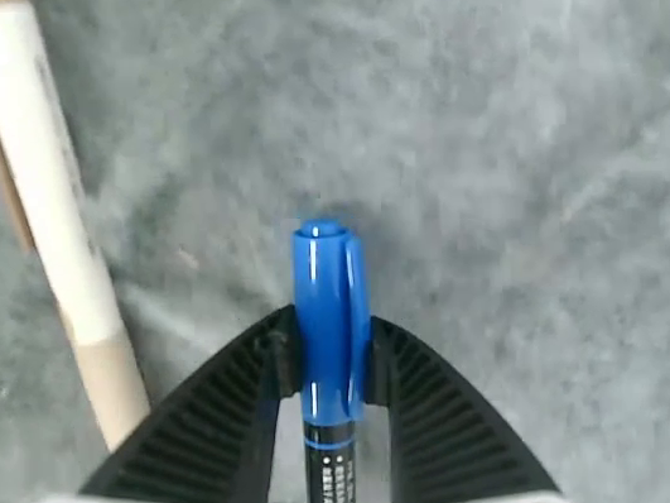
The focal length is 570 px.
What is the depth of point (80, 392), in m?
0.134
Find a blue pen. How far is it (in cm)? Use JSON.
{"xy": [331, 302], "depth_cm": 11.1}
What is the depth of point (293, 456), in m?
0.139
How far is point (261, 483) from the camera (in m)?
0.095
